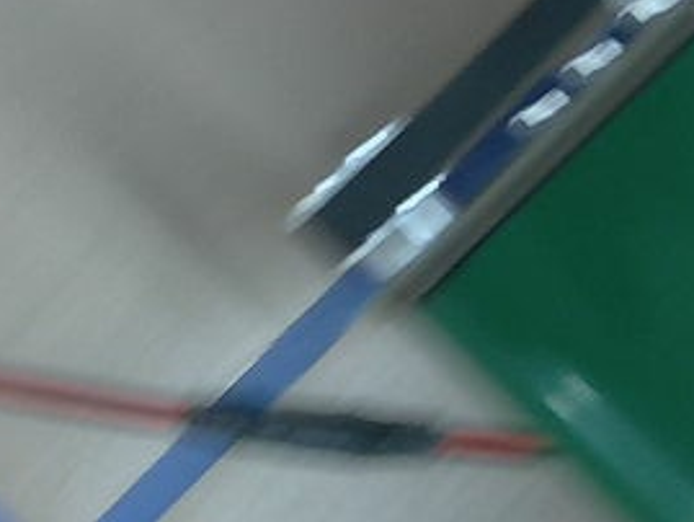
From where the picture was taken, point column 91, row 200 is about 285 mm away.
From where the picture was taken, point column 666, row 1 is about 219 mm away.
From where the picture was taken, point column 362, row 45 is about 281 mm away.
From where the picture was taken, point column 656, row 96 is about 251 mm away.
From where the picture was taken, point column 107, row 272 is about 286 mm away.
From where the picture was taken, point column 78, row 448 is about 290 mm away.
Measured from the camera, point column 576, row 195 is 257 mm away.
Going straight from point column 576, row 195 to point column 362, row 45 covers 64 mm.
